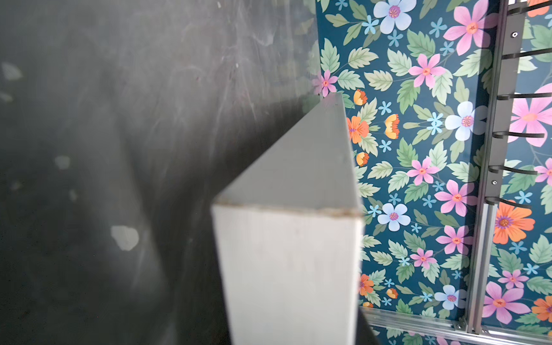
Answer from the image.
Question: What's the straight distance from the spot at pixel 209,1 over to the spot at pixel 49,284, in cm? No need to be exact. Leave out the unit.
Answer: 16

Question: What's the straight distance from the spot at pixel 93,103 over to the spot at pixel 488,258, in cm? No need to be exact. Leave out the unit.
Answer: 78

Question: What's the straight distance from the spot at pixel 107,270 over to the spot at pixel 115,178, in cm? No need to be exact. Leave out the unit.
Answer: 3

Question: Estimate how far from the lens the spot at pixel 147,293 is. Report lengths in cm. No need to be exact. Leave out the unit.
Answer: 11

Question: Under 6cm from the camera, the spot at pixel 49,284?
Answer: No

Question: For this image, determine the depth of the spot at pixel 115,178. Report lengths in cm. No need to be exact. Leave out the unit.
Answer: 10

